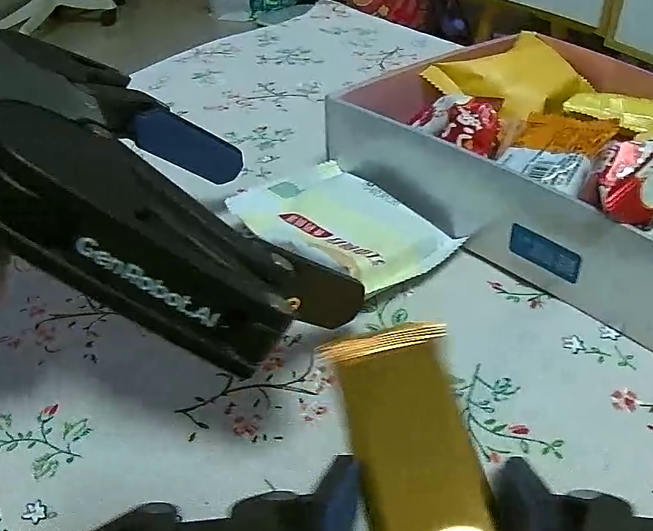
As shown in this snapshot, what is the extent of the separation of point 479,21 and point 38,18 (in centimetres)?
153.8

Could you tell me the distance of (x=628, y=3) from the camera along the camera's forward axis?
0.849 m

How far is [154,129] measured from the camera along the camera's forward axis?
0.220 meters

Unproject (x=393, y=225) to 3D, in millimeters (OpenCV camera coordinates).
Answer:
(28, -17, 237)

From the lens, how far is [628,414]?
170mm

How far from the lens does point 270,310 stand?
12.5 centimetres

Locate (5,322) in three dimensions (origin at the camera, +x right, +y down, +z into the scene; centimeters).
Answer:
(-14.5, 2.0, 22.6)

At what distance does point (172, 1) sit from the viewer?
190.5cm

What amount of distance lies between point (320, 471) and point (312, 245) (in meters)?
0.095

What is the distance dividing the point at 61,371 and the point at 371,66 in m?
0.319

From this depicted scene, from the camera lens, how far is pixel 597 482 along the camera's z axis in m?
0.152

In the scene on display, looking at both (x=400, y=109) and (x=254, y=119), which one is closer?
(x=400, y=109)

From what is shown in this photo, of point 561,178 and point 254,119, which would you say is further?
point 254,119

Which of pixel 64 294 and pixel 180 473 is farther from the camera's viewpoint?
pixel 64 294

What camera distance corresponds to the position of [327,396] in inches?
7.45

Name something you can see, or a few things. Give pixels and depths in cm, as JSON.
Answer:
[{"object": "gold snack bar", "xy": [420, 461], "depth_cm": 11.7}]

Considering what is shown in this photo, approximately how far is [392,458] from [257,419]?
0.075 m

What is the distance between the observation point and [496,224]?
0.222 m
